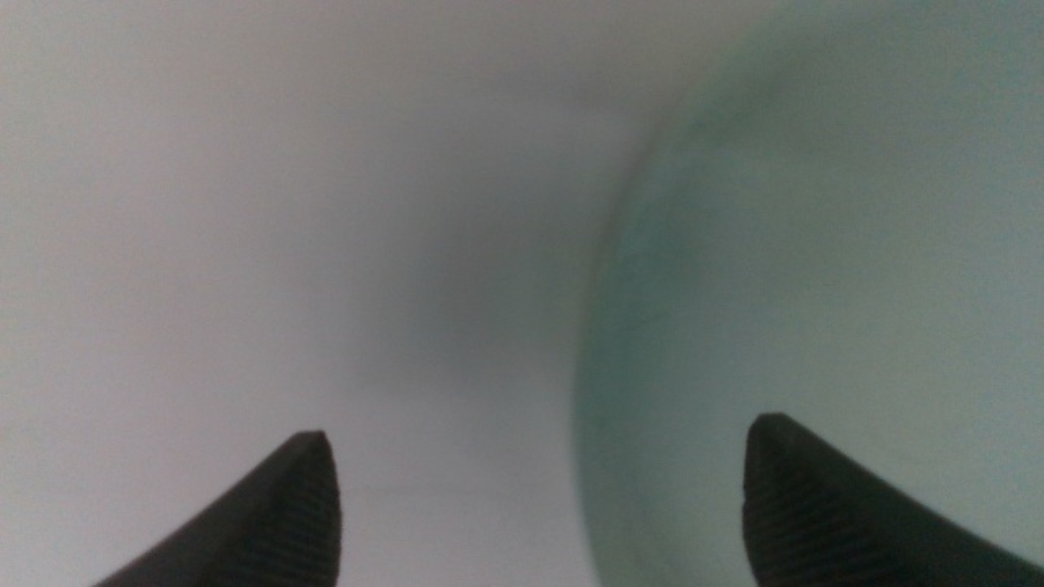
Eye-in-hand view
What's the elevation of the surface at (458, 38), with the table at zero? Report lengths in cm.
0.0 centimetres.
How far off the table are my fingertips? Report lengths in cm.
3.0 centimetres.
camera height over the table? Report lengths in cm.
13.8 centimetres.
